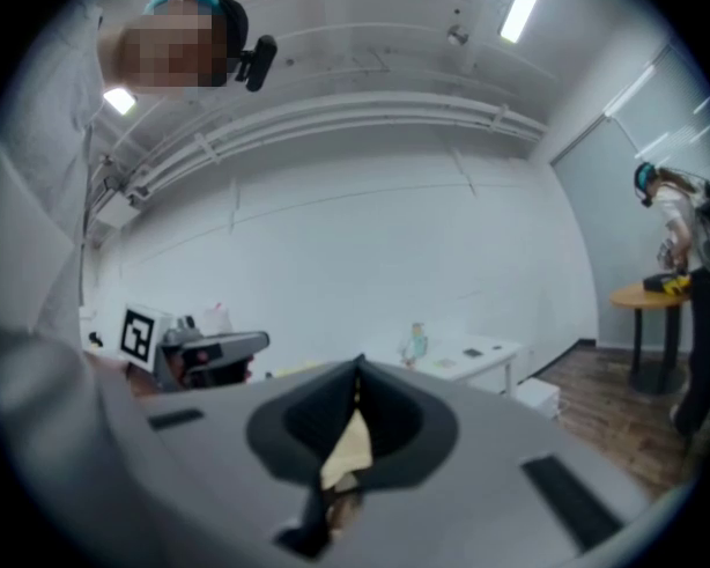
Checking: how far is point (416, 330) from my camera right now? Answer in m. around 1.13 m
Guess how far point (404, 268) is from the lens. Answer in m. around 1.38 m
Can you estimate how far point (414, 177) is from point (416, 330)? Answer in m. around 1.41 m
